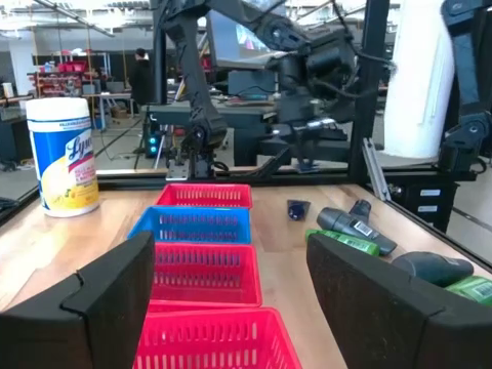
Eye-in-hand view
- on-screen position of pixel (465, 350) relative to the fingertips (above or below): below
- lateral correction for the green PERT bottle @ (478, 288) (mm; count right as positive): 276
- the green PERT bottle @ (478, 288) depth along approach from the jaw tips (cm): 18.9
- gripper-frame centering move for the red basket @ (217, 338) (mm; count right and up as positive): [3, -156]
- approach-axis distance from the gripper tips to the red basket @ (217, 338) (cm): 11.9
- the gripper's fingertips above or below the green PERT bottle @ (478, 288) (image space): above
